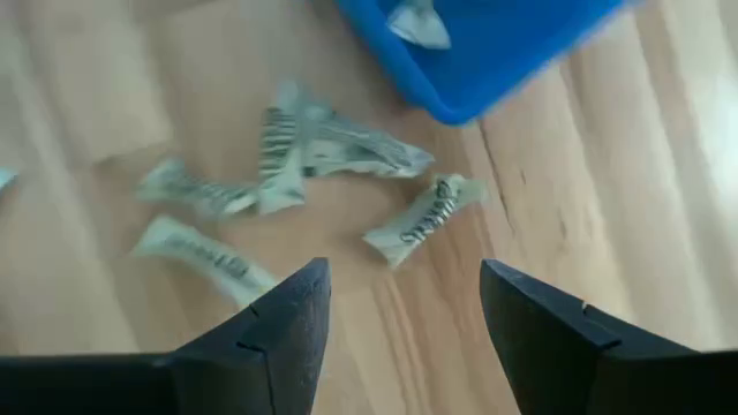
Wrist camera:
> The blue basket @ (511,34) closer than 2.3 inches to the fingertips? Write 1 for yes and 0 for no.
0
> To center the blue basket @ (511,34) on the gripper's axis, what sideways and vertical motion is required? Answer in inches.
2.0 inches to the right; 2.8 inches up.
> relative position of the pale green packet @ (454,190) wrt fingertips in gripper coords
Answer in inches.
1.0 inches to the right; 0.2 inches up; 2.6 inches forward.
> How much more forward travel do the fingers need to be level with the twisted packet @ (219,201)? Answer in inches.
~2.1 inches.
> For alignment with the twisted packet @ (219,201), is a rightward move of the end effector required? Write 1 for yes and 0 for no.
0
